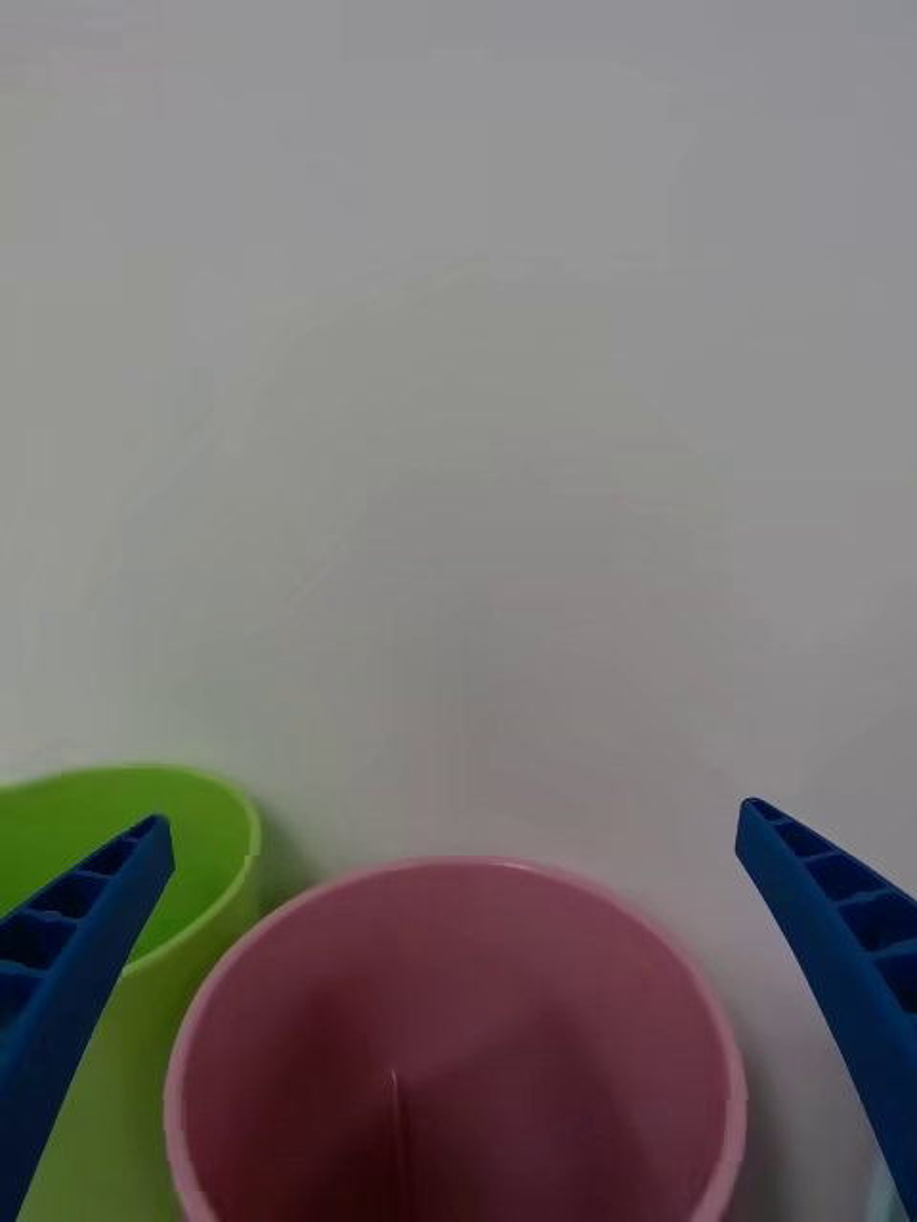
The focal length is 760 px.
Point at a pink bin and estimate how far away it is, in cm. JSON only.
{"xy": [449, 1037], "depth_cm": 30.5}
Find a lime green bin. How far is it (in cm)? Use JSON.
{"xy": [106, 1148], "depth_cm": 26.4}
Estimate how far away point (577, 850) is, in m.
0.284
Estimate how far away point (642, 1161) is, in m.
0.252
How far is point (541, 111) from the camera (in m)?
0.219
